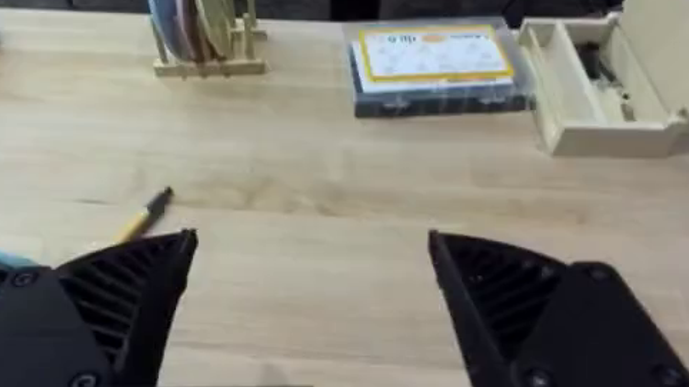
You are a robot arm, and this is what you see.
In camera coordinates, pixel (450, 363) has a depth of 40.9 cm.
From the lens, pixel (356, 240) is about 47.4 cm away.
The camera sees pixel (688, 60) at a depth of 51.6 cm.
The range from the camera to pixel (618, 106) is 58.6 cm.
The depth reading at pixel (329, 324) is 42.3 cm.
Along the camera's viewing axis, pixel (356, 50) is 58.7 cm out.
